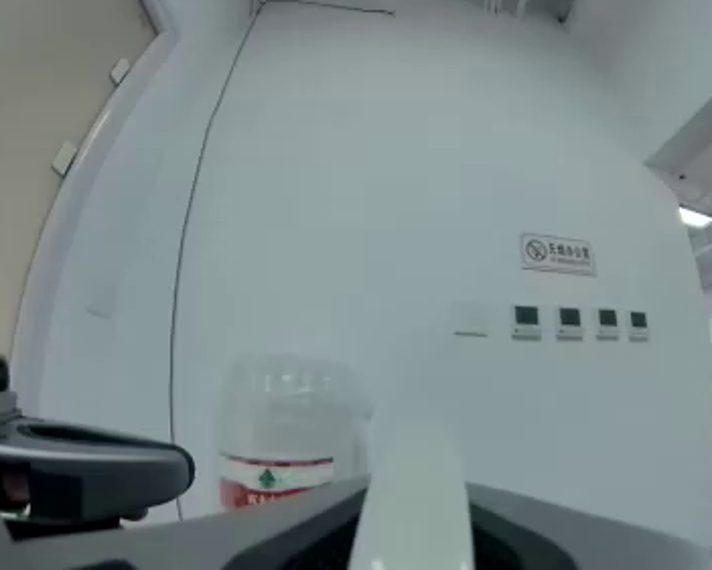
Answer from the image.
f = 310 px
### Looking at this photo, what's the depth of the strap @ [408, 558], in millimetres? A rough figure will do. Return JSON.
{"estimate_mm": 48}

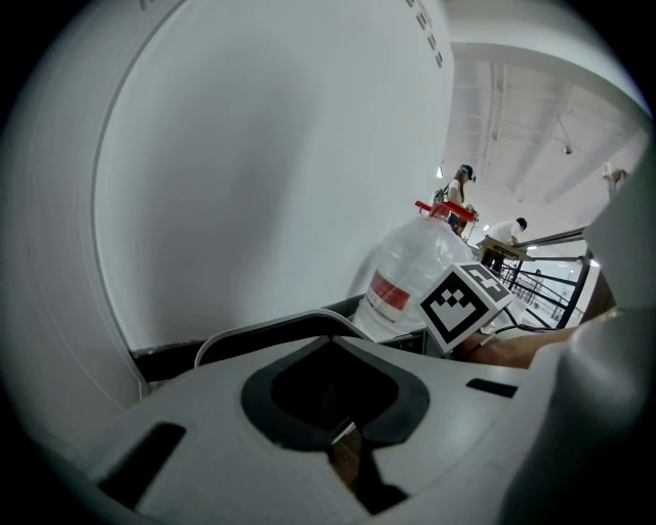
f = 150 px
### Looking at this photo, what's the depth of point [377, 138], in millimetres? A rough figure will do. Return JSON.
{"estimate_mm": 338}

